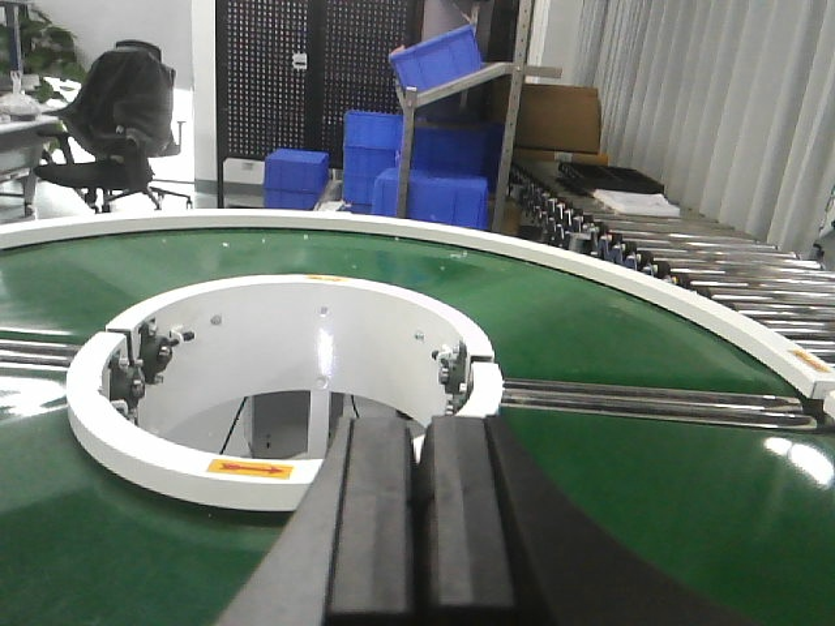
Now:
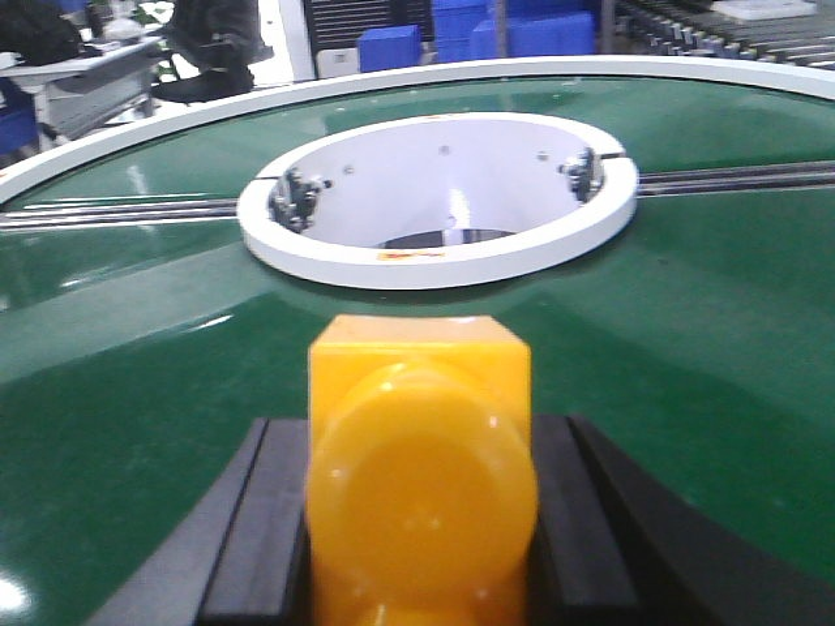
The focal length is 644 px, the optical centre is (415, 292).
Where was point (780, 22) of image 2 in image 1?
[649, 220]
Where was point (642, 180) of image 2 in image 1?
[509, 385]
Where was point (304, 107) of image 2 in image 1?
[187, 235]
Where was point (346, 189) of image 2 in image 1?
[208, 342]
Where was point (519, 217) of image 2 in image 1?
[391, 388]
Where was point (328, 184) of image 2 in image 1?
[188, 336]
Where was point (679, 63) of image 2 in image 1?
[558, 255]
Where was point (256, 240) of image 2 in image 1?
[77, 420]
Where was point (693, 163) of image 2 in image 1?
[559, 372]
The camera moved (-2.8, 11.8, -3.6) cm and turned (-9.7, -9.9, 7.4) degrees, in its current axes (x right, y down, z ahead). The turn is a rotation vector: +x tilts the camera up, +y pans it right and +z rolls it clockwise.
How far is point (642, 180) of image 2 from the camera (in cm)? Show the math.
Match in image 1: (509, 385)
Lens distortion: small
With the camera's turn undone = (509, 385) rotated by (9.7, 9.9, -7.4) degrees = (630, 256)
Parallax in y = 256 - 180 = 76 px
Pixels from centre = 256 - 292 = -36 px
Depth = (focal length * move down - pixels from centre * move ahead) / parallax = (644 * 11.8 - (-36) * (-3.6)) / 76 = (7599.2 - 129.6) / 76 = 7469.6 / 76 = 98.3 cm
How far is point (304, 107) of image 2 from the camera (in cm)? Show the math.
Match in image 1: (187, 235)
Lens distortion: small
With the camera's turn undone = (187, 235) rotated by (9.7, 9.9, -7.4) degrees = (290, 150)
Parallax in y = 150 - 107 = 43 px
Pixels from centre = 150 - 292 = -142 px
Depth = (focal length * move down - pixels from centre * move ahead) / parallax = (644 * 11.8 - (-142) * (-3.6)) / 43 = (7599.2 - 511.2) / 43 = 7088 / 43 = 164.8 cm
